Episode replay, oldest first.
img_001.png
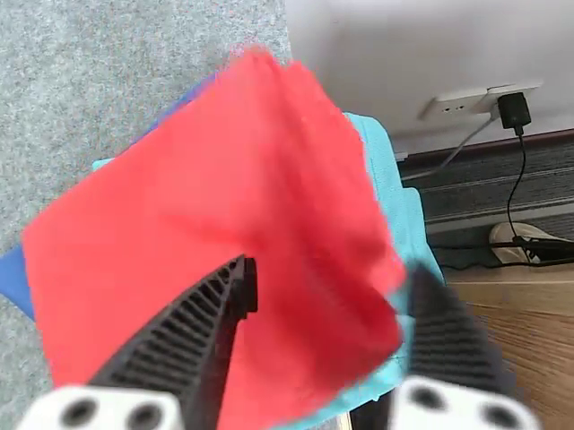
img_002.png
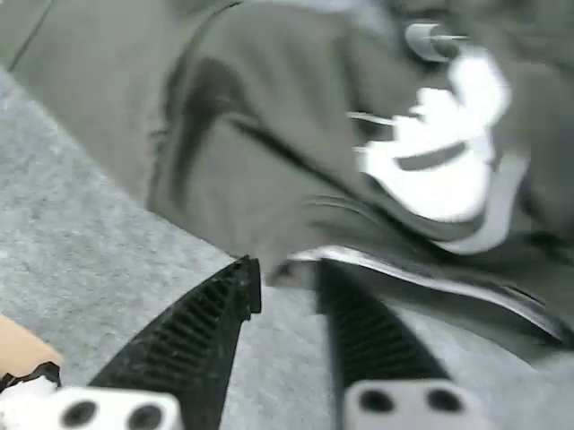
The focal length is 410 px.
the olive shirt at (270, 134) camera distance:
18 cm.
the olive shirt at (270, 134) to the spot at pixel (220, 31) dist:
5 cm.
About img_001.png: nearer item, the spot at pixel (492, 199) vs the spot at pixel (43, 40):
The spot at pixel (43, 40).
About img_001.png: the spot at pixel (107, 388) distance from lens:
8 cm.
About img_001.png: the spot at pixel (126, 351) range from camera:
9 cm.
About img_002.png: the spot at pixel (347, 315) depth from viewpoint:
11 cm.
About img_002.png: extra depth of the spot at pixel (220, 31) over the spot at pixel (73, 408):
10 cm.
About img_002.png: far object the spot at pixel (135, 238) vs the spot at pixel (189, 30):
The spot at pixel (135, 238).
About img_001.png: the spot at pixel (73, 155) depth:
25 cm.
